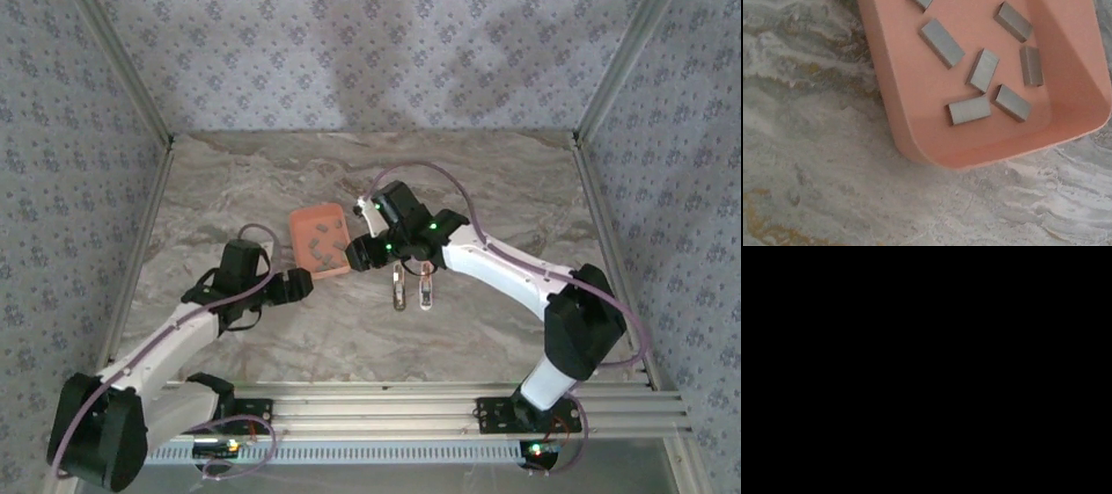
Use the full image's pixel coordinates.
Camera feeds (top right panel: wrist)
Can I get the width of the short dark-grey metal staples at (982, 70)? 0.012m
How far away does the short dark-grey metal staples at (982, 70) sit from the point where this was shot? 0.183m
